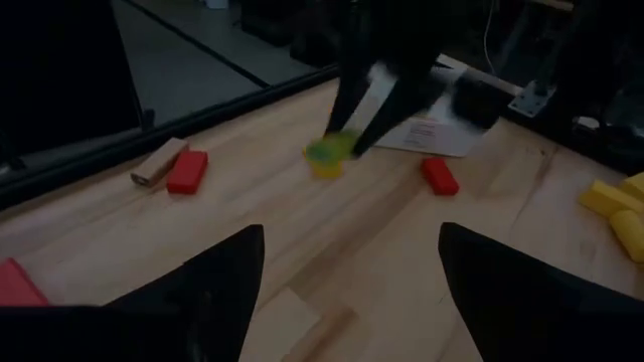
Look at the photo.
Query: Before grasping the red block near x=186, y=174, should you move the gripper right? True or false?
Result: false
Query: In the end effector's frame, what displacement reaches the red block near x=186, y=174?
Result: left 16.7 centimeters / down 6.0 centimeters / forward 25.4 centimeters
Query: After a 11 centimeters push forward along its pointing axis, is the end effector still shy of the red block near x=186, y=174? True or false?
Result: true
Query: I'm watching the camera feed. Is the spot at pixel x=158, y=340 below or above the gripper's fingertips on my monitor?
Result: below
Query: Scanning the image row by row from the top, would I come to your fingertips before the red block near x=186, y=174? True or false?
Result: false
